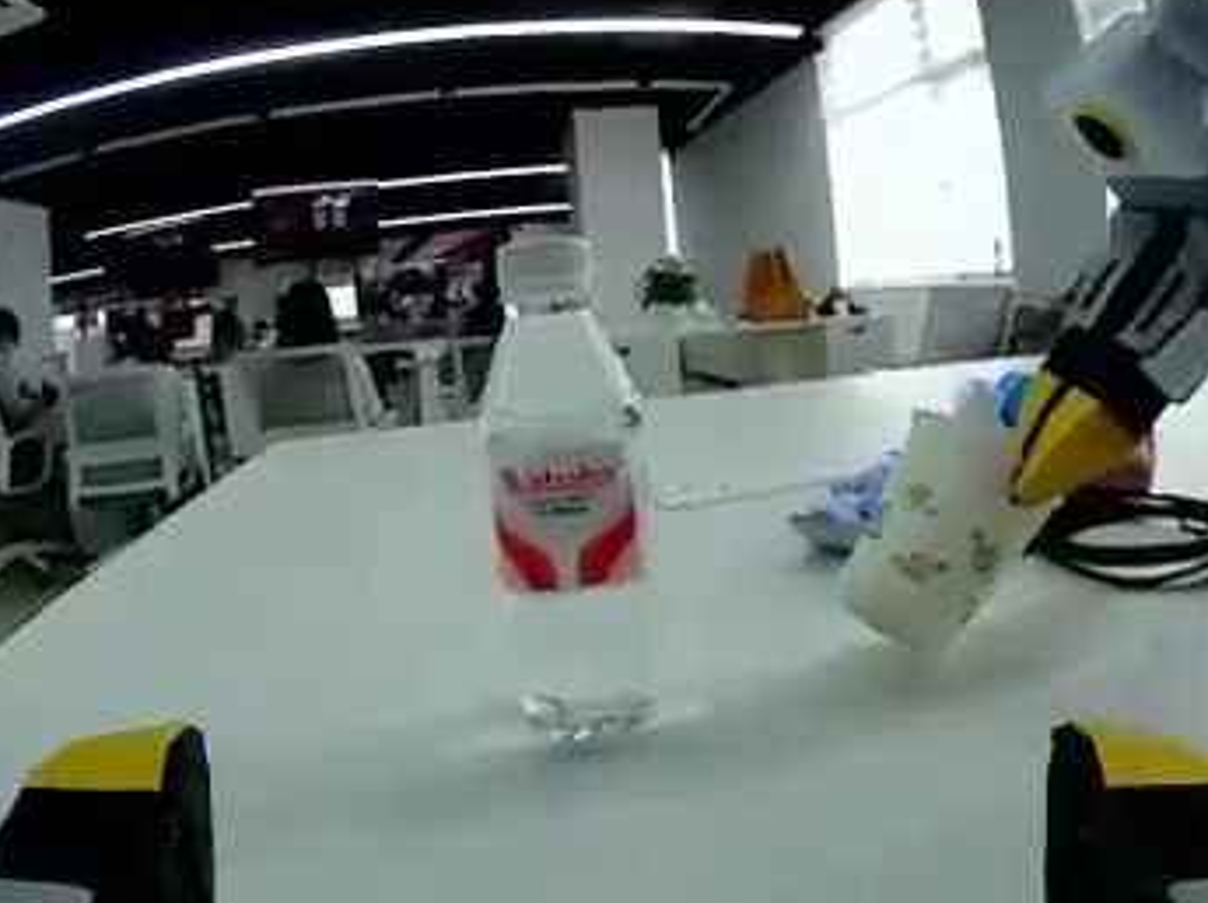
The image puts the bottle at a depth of 233mm.
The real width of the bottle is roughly 49mm.
